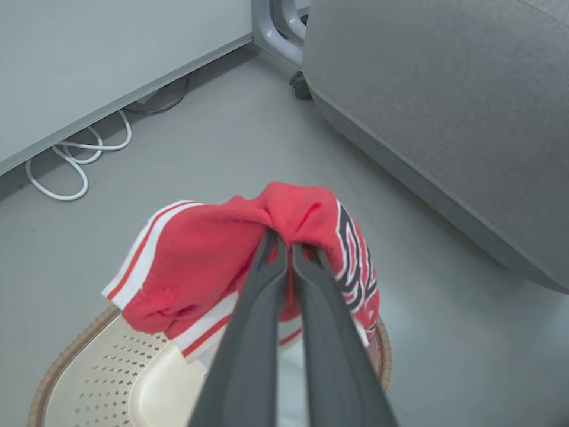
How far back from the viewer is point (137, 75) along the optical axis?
511 mm

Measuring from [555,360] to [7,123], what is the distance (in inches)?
34.63

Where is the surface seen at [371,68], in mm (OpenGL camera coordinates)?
(115, 191, -367)

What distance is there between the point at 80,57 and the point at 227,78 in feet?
1.017

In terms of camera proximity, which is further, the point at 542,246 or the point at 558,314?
the point at 558,314

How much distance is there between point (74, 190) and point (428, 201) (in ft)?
1.987

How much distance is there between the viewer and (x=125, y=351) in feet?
1.052

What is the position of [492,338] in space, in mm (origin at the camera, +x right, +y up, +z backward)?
(309, -186, -410)

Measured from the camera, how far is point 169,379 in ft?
1.229

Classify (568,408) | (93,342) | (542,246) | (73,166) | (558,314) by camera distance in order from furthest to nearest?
1. (73,166)
2. (558,314)
3. (568,408)
4. (542,246)
5. (93,342)

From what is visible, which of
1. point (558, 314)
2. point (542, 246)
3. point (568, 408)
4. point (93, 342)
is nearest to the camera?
point (93, 342)

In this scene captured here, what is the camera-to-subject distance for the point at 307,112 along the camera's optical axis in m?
0.624

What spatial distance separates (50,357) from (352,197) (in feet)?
1.684

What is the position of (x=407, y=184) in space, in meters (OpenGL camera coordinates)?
(0.204, 0.048, -0.468)

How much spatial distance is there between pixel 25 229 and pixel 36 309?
14.4 centimetres

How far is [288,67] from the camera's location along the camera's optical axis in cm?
69.6

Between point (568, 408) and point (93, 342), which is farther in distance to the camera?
point (568, 408)

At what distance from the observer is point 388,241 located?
0.484 metres

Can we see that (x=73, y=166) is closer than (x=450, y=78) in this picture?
No

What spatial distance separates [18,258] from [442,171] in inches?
25.49

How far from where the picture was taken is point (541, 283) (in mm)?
370

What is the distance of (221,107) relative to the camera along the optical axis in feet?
2.052

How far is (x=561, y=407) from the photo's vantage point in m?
0.366
